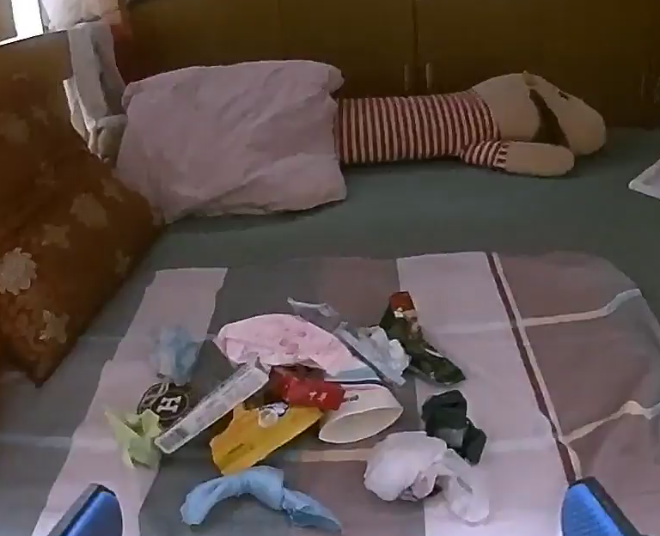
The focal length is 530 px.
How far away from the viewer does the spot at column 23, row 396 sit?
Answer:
25.0 in
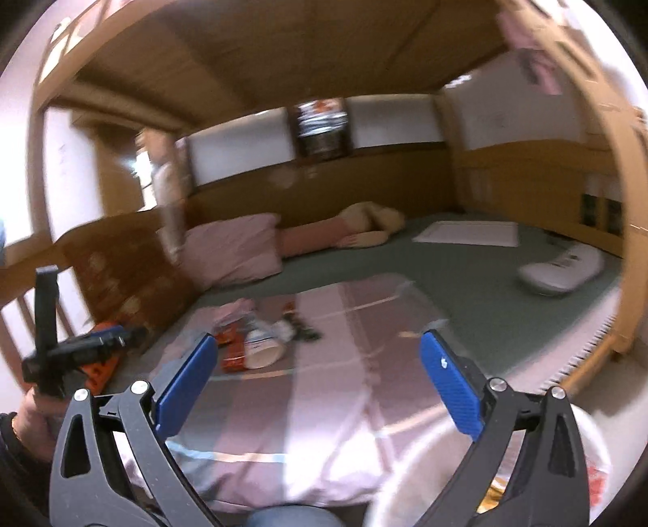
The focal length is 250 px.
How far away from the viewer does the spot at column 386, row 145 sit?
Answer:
60.3 in
